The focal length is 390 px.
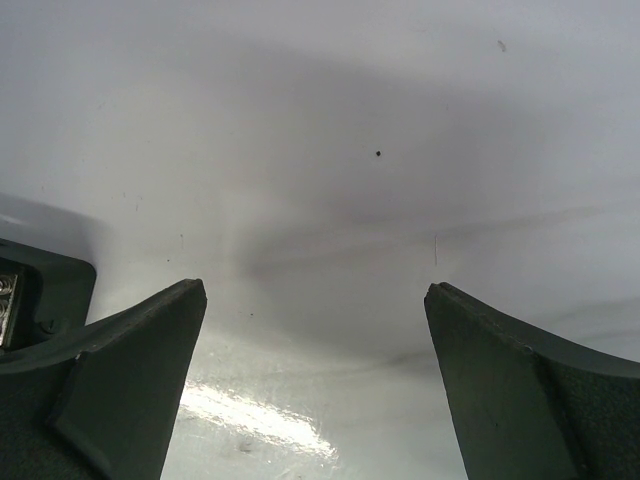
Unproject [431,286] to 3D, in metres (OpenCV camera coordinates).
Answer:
(0.040, 0.016, 0.145)

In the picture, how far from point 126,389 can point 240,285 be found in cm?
8.2

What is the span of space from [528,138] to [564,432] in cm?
13.9

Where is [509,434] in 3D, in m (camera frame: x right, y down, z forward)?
(0.040, 0.041, 0.082)

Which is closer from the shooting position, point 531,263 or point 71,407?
point 71,407

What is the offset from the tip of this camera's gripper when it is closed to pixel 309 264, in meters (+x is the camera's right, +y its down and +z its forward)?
(0.000, -0.008, 0.024)

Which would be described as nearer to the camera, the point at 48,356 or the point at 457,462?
the point at 48,356

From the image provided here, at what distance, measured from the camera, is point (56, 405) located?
7.0 centimetres

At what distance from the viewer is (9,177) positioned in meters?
0.18

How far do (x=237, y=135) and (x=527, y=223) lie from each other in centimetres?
13.2

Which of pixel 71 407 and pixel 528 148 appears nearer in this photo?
pixel 71 407

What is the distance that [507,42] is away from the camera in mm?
169

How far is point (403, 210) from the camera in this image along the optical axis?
0.560 ft

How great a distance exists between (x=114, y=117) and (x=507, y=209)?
180 millimetres

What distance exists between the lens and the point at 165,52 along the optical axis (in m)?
0.18

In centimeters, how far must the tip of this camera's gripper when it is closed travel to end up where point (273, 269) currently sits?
3.0

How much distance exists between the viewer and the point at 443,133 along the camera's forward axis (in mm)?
170

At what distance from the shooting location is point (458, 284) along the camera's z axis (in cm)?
17.0

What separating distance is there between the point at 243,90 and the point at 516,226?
0.13m

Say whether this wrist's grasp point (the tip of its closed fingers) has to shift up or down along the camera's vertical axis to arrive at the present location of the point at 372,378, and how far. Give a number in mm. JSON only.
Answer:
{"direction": "down", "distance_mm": 41}

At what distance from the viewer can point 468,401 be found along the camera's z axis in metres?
0.11

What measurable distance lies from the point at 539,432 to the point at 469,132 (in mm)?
131

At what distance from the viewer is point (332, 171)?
0.564 feet

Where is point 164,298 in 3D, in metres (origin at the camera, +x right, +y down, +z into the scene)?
(-0.049, 0.017, 0.122)

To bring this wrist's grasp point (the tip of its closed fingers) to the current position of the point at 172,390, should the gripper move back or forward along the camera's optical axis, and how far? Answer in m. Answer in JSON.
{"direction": "back", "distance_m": 0.028}
